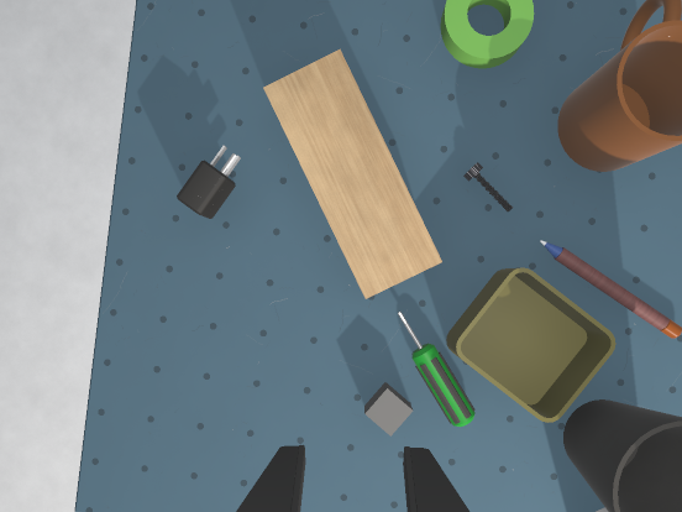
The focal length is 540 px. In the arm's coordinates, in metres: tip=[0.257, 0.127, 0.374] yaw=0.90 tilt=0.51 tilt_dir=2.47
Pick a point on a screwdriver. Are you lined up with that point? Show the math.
Screwdriver: at (441, 382)
Where the gripper would land: (355, 337)
Error right in the image ≈ 0.065 m
Error up in the image ≈ -0.032 m
Image right, in the arm's axes = (cos(yaw), sin(yaw)) = (cos(0.90), sin(0.90)) = (0.622, 0.783)
Image up, in the arm's axes = (-sin(yaw), cos(yaw)) = (-0.783, 0.622)
Move = error right * image right + error up * image up = 0.065 * (0.622, 0.783) + (-0.032) * (-0.783, 0.622) = (0.065, 0.031) m
Goal = tip + move = (0.257, 0.127) + (0.065, 0.031) = (0.322, 0.158) m
Length of the move = sqrt(0.065^2 + 0.031^2) = 0.072 m
Lined up (within 0.02 m)? 0.072 >= 0.02, so no
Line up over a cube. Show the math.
Cube: at (388, 408)
Where the gripper would land: (355, 337)
Error right in the image ≈ 0.025 m
Error up in the image ≈ -0.051 m
Image right, in the arm's axes = (cos(yaw), sin(yaw)) = (cos(0.90), sin(0.90)) = (0.622, 0.783)
Image up, in the arm's axes = (-sin(yaw), cos(yaw)) = (-0.783, 0.622)
Move = error right * image right + error up * image up = 0.025 * (0.622, 0.783) + (-0.051) * (-0.783, 0.622) = (0.055, -0.012) m
Goal = tip + move = (0.257, 0.127) + (0.055, -0.012) = (0.312, 0.115) m
Length of the move = sqrt(0.055^2 + (-0.012)^2) = 0.056 m
Lined up already (within 0.02 m)? 0.056 >= 0.02, so no
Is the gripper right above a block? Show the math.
Block: at (352, 173)
Where the gripper would land: (355, 337)
Error right in the image ≈ -0.002 m
Error up in the image ≈ 0.121 m
Image right, in the arm's axes = (cos(yaw), sin(yaw)) = (cos(0.90), sin(0.90)) = (0.622, 0.783)
Image up, in the arm's axes = (-sin(yaw), cos(yaw)) = (-0.783, 0.622)
Move = error right * image right + error up * image up = -0.002 * (0.622, 0.783) + 0.121 * (-0.783, 0.622) = (-0.096, 0.074) m
Goal = tip + move = (0.257, 0.127) + (-0.096, 0.074) = (0.161, 0.201) m
Length of the move = sqrt((-0.096)^2 + 0.074^2) = 0.121 m
Lined up (within 0.02 m)? 0.121 >= 0.02, so no
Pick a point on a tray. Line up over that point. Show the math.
Tray: at (531, 341)
Where the gripper would land: (355, 337)
Error right in the image ≈ 0.137 m
Error up in the image ≈ -0.002 m
Image right, in the arm's axes = (cos(yaw), sin(yaw)) = (cos(0.90), sin(0.90)) = (0.622, 0.783)
Image up, in the arm's axes = (-sin(yaw), cos(yaw)) = (-0.783, 0.622)
Move = error right * image right + error up * image up = 0.137 * (0.622, 0.783) + (-0.002) * (-0.783, 0.622) = (0.087, 0.106) m
Goal = tip + move = (0.257, 0.127) + (0.087, 0.106) = (0.344, 0.233) m
Length of the move = sqrt(0.087^2 + 0.106^2) = 0.137 m
Lined up already (within 0.02 m)? 0.137 >= 0.02, so no
